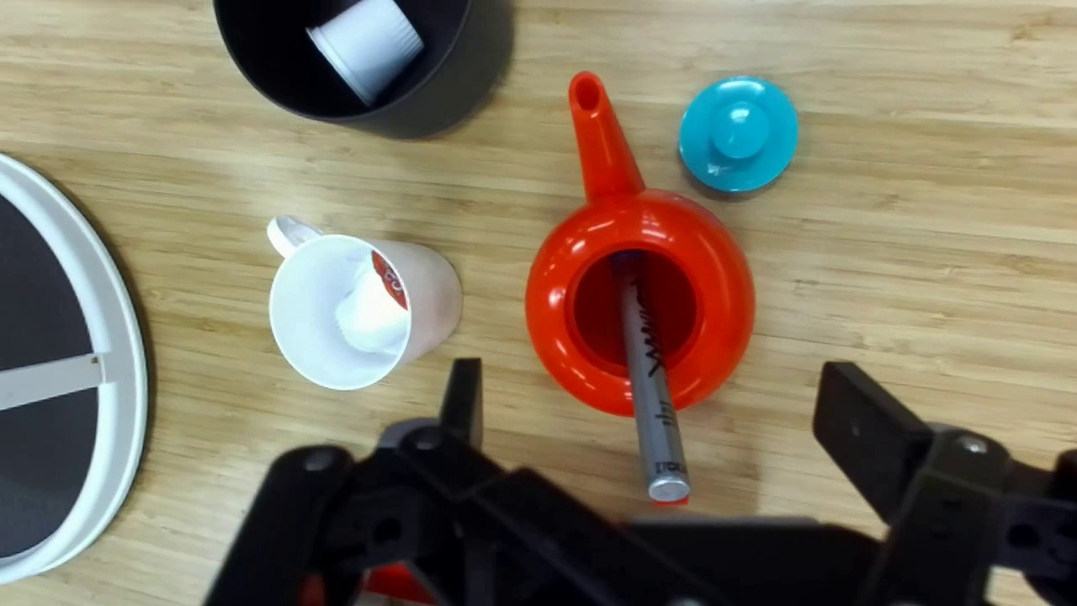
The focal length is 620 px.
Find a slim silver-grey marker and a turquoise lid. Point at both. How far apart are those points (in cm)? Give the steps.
Slim silver-grey marker: pixel (656, 413), depth ≈ 21.9 cm
Turquoise lid: pixel (738, 123), depth ≈ 29.7 cm
Gap in the image plane ≈ 13.7 cm
Depth gap = 29.7 - 21.9 = 7.8 cm
Distance = sqrt(gap in the image plane^2 + depth gap^2) = sqrt(13.7^2 + 7.8^2) = 15.8 cm
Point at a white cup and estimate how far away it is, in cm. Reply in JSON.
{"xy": [349, 333], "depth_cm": 32.5}
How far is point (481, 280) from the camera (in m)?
0.357
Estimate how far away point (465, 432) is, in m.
0.125
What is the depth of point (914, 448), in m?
0.122
